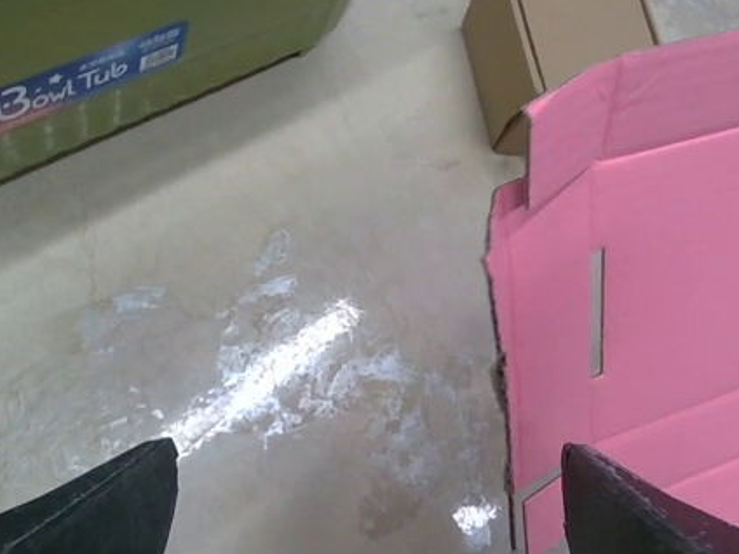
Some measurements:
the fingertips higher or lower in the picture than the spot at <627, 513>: higher
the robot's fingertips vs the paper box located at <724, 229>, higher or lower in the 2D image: lower
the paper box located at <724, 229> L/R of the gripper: right
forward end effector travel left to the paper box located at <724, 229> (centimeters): 5.1
